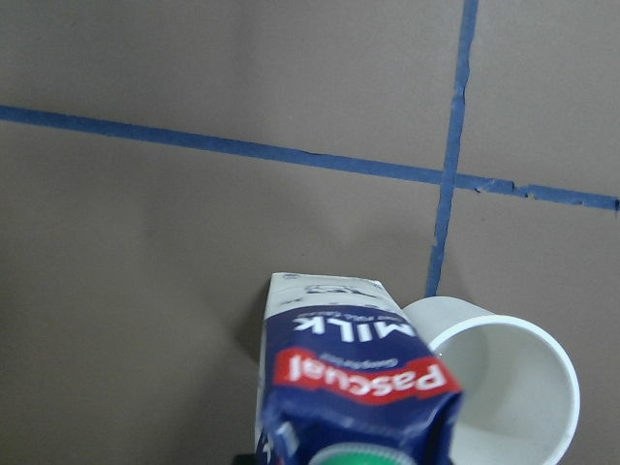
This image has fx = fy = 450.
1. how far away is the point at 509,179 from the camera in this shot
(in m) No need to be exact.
roughly 0.32 m
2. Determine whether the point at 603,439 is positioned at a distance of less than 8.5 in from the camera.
no
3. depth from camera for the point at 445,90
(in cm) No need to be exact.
roughly 31 cm
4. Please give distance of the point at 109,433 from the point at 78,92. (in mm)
roughly 229 mm
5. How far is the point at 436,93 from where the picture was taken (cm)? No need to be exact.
roughly 31 cm
